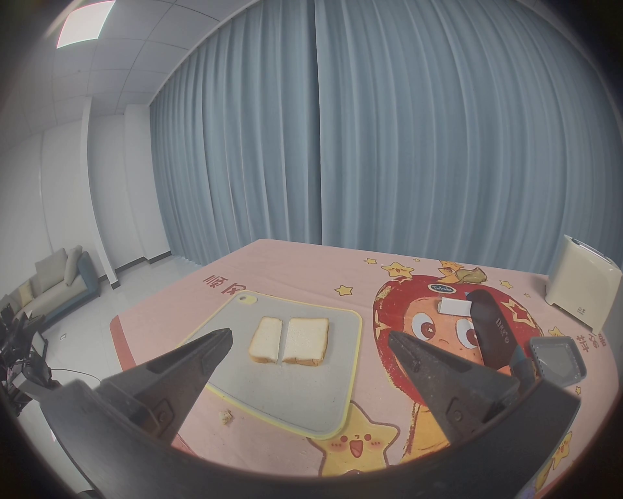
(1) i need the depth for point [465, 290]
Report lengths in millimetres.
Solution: 286 millimetres
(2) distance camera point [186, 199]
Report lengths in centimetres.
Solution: 165.9 centimetres
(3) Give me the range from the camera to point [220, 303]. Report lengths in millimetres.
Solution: 301 millimetres
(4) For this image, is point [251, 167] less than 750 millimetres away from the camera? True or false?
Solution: false
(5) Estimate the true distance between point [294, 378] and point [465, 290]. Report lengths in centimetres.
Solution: 38.1 centimetres
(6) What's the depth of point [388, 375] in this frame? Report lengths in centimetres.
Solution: 16.6 centimetres
